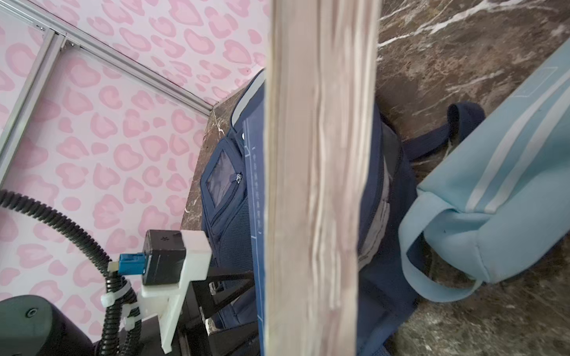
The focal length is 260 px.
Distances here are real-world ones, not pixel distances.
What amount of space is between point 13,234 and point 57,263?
0.342 feet

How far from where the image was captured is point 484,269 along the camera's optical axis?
0.157 meters

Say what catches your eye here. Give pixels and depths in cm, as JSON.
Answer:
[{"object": "light-blue pencil pouch", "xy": [530, 170], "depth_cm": 16.3}]

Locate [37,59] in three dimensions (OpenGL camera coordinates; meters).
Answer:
(-0.583, 0.258, -0.655)

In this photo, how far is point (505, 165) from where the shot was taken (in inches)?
6.74

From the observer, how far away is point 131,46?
28.34 inches

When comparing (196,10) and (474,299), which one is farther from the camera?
(196,10)

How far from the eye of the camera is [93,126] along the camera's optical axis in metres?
0.726

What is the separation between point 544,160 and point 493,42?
0.152 metres

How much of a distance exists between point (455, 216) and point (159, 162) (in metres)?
0.819

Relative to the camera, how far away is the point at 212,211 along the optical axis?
1.587ft

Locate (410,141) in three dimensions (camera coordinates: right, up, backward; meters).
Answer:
(0.137, 0.037, -0.286)

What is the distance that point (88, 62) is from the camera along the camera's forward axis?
732mm

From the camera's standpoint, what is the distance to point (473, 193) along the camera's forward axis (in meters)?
0.182

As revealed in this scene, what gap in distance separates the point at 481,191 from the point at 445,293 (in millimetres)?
74

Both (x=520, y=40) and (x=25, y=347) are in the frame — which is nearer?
(x=25, y=347)

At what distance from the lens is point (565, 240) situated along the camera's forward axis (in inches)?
6.86

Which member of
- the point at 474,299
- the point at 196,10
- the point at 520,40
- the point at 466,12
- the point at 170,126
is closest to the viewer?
the point at 474,299
